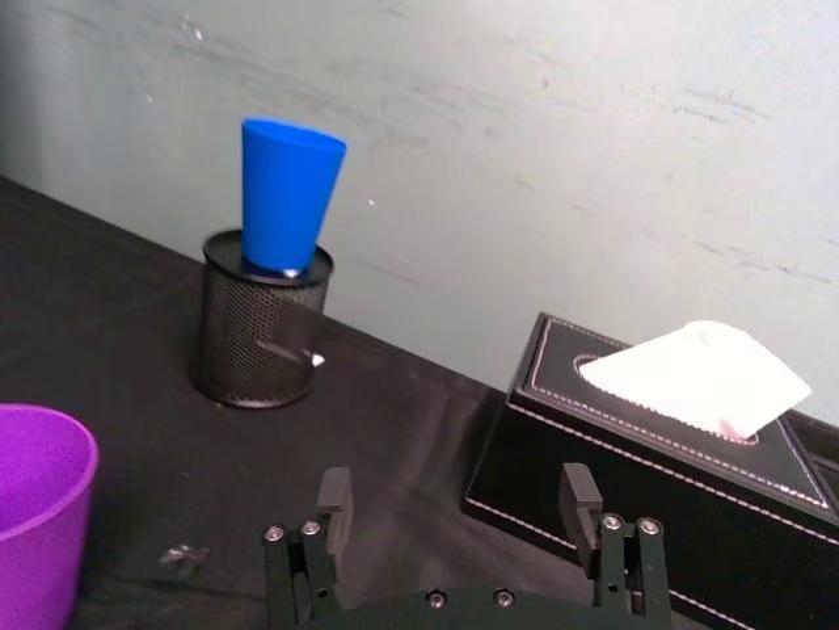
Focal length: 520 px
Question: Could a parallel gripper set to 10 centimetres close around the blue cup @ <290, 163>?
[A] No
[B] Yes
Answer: B

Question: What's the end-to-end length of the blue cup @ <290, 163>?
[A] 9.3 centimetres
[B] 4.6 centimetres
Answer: A

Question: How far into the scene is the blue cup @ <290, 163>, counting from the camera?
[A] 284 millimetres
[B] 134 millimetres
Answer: A

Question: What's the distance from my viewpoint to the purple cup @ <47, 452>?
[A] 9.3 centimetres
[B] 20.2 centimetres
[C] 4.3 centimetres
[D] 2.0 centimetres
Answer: B

